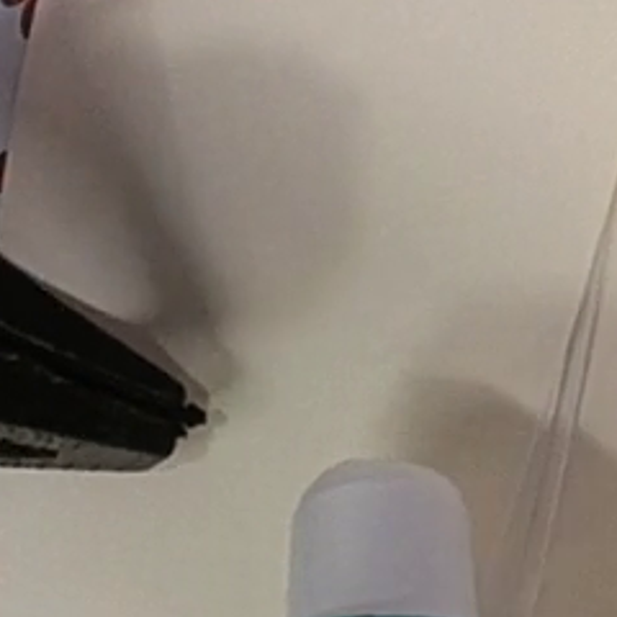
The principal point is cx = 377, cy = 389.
Input: where is the cream envelope relative to the camera? answer as x, y, z in m, using x right, y down, z forward.
Output: 0.024, -0.027, 0.111
